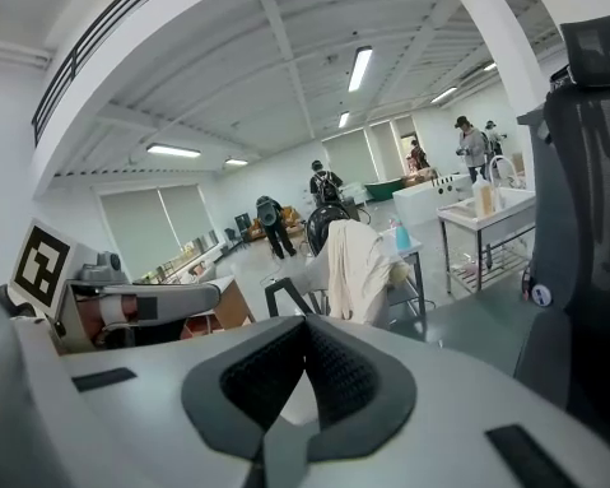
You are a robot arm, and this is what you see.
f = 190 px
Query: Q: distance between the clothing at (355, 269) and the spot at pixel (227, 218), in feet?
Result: 18.6
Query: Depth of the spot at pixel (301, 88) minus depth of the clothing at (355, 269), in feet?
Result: 5.6
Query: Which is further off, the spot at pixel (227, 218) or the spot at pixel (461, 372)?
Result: spot at pixel (227, 218)
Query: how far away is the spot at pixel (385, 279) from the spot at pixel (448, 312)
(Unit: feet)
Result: 3.1
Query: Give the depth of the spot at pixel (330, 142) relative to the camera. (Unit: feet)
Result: 16.7
